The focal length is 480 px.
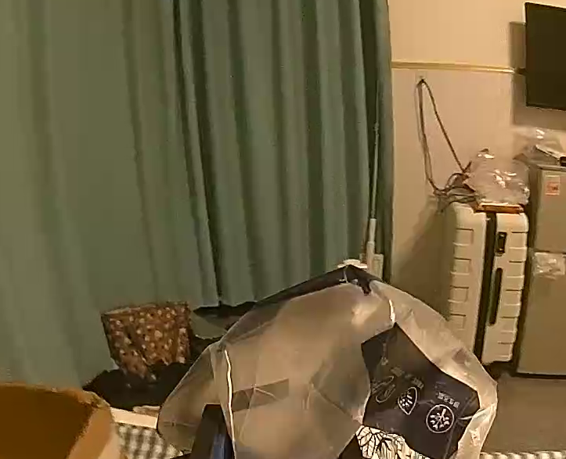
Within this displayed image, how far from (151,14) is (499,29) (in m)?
1.421

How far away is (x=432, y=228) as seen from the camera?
199.2 centimetres

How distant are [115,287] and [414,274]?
124.9 cm

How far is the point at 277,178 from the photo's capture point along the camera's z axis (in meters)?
2.171

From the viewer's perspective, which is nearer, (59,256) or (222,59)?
(59,256)

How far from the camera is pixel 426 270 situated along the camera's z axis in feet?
6.699

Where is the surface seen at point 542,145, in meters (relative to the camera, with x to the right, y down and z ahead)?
(0.989, -0.350, 1.659)

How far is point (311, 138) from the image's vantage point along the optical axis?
2089 mm

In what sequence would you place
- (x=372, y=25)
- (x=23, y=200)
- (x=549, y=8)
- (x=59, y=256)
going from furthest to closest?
(x=372, y=25) > (x=549, y=8) > (x=59, y=256) > (x=23, y=200)

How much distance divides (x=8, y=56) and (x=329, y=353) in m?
1.379

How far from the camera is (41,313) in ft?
4.144

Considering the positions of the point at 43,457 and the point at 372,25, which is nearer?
the point at 43,457

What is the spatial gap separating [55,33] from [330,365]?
155.6cm

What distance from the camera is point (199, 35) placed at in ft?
6.750

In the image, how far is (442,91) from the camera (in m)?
1.850

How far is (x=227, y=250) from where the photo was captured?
228.5 centimetres

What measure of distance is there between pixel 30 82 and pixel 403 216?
1516 mm

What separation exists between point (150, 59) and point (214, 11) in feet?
1.272

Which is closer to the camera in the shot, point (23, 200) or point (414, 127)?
point (23, 200)

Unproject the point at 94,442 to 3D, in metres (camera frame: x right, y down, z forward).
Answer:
(-0.180, 0.198, 0.402)

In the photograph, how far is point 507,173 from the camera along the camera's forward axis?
1.588 m

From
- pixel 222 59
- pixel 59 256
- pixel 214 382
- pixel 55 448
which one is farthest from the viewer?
pixel 222 59

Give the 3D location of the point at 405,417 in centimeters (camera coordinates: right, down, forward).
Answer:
(3.2, 4.7, 11.4)
